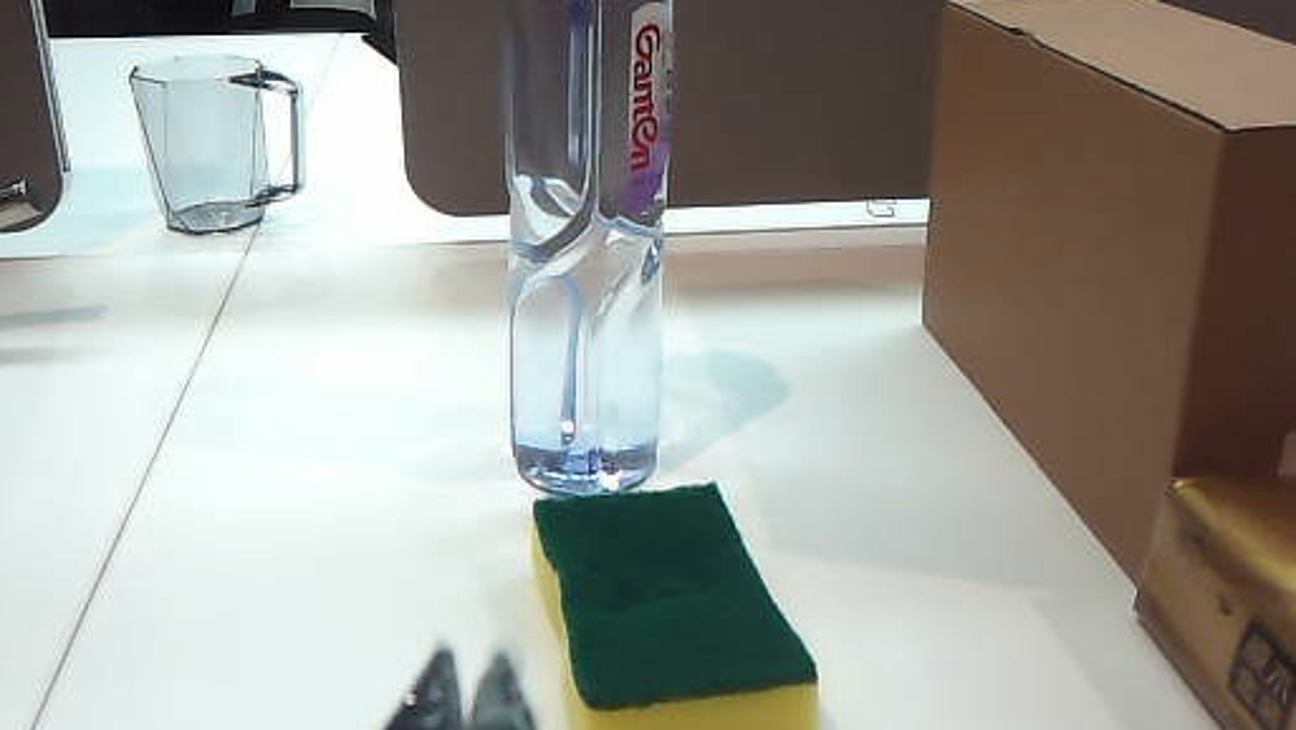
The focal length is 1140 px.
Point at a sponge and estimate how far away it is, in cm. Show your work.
Pixel: (690, 665)
Edges: (568, 646), (778, 613)
Size in the image = √((778 - 568)² + (646 - 613)²) = 213 px
True size ≈ 6.6 cm
Depth = focal length · true size / size in the image = 1140 · 6.6 / 213 = 35.3 cm
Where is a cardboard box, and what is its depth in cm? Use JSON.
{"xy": [1145, 279], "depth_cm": 39.0}
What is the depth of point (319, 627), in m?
0.394
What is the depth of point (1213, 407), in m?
0.374
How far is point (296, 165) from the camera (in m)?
0.775
